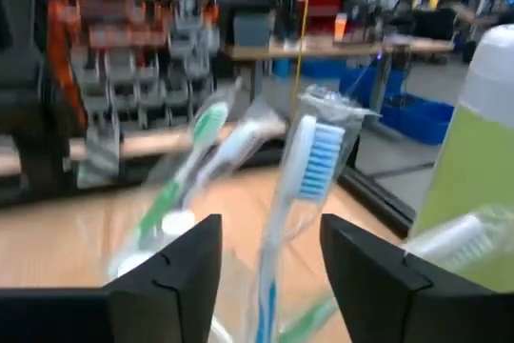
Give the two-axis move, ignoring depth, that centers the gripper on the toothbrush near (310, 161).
Right: 12 mm and up: 23 mm.
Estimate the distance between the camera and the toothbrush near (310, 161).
102 mm.
